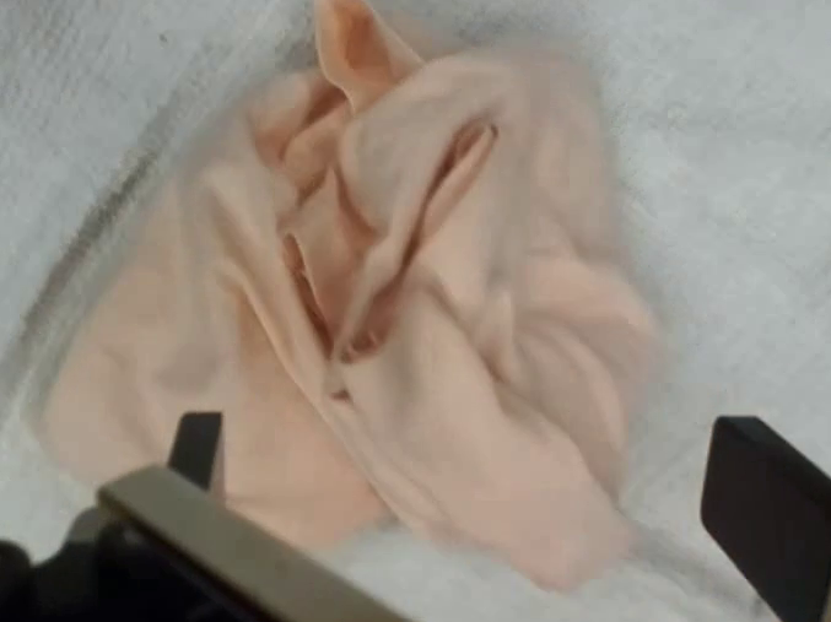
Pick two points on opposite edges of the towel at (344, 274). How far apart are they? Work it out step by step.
Actual size: about 18.3 cm
Opposite edges: (147, 216), (643, 363)
Size in the image = sqrt((643 - 147)^2 + (363 - 216)^2) = 517 px
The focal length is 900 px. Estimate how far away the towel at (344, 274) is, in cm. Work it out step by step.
Depth = focal length * actual size / size in the image = 900 * 18.3 / 517 = 31.9 cm
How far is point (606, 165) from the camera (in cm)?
30.7
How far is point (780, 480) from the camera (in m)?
0.139
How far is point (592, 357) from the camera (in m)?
0.320
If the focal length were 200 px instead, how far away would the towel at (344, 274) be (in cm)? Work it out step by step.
Depth = focal length * actual size / size in the image = 200 * 18.3 / 517 = 7.1 cm
